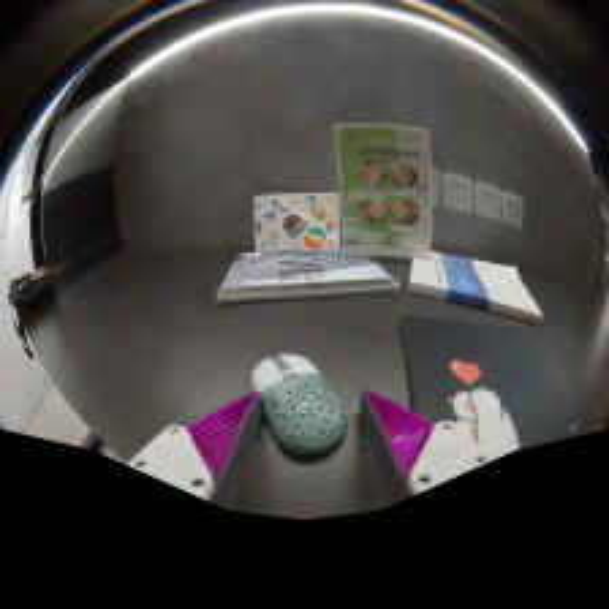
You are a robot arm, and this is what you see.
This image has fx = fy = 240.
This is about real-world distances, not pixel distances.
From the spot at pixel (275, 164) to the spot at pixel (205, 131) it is 267 mm.
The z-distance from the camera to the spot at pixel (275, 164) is 542 mm.
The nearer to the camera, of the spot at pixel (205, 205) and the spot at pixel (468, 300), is the spot at pixel (468, 300).
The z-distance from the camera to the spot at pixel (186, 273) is 502 mm.
